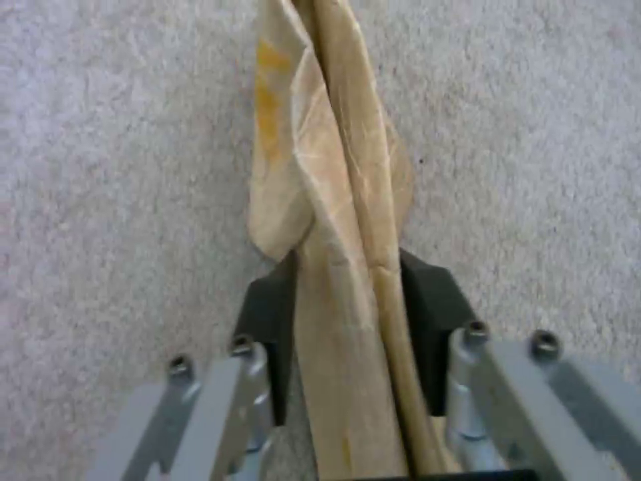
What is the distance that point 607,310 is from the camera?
15.7cm

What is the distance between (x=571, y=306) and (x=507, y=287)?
0.04 meters

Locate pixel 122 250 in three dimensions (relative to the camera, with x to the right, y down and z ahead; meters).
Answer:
(-0.073, 0.004, 0.121)

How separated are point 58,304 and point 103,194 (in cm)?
3.3

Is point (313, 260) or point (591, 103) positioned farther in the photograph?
point (591, 103)

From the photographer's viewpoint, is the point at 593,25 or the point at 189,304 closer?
the point at 189,304

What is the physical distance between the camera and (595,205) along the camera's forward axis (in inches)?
6.46

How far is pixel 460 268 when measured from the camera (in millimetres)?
146

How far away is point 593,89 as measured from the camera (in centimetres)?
17.5

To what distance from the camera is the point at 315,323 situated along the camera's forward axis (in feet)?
0.38

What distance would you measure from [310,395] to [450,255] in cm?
7.7

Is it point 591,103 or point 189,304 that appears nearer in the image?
point 189,304

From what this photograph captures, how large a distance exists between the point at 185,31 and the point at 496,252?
0.15 metres

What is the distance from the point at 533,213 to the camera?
0.515 feet

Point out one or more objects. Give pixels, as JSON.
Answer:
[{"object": "crumpled bag", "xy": [334, 220]}]

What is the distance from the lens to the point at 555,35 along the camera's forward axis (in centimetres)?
17.5

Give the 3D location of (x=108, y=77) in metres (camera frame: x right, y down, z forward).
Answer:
(-0.083, -0.046, 0.128)

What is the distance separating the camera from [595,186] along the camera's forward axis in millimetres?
166
